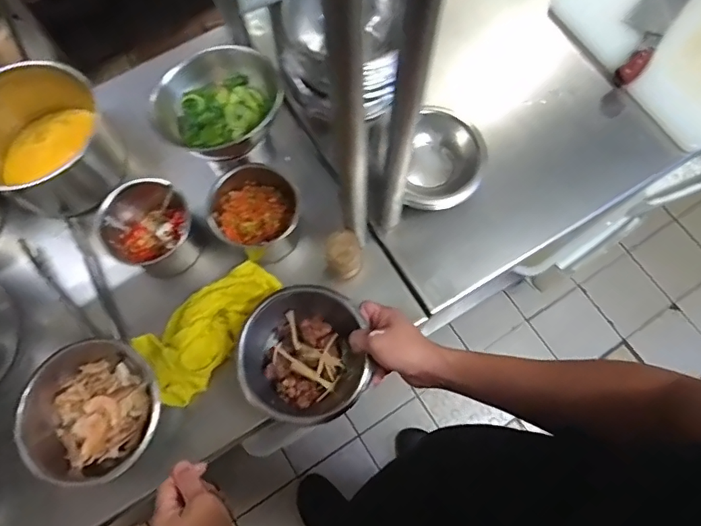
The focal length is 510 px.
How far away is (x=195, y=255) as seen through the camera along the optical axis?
0.73 metres

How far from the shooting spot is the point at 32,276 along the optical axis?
70.7 centimetres

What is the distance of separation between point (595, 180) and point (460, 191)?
272 mm

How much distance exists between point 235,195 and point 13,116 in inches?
12.70

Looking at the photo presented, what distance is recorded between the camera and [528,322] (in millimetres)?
1508

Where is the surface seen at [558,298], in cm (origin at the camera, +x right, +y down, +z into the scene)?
(61.9, 10.5, 150.9)

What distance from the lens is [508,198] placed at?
0.89 meters

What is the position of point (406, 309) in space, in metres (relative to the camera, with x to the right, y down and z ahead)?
(0.079, 0.065, 0.710)

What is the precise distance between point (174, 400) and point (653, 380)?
0.54m

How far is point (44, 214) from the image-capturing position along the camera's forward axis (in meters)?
0.74

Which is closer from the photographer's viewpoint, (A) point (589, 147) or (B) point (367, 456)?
(A) point (589, 147)

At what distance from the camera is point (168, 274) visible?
2.402 feet

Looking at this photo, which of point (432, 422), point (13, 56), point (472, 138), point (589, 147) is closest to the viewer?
point (472, 138)

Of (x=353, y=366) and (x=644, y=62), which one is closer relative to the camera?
(x=353, y=366)

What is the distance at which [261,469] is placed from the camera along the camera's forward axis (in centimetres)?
141.6

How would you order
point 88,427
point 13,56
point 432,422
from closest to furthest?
1. point 88,427
2. point 13,56
3. point 432,422

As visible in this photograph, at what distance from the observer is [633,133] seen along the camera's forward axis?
0.77 m

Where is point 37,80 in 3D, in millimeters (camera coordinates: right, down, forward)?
(-416, -242, 674)

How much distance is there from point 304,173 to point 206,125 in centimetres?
16.1

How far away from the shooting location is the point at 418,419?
4.628 ft

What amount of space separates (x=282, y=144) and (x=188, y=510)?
504mm

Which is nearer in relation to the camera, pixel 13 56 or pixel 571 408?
pixel 571 408

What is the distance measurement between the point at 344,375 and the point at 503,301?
0.97m
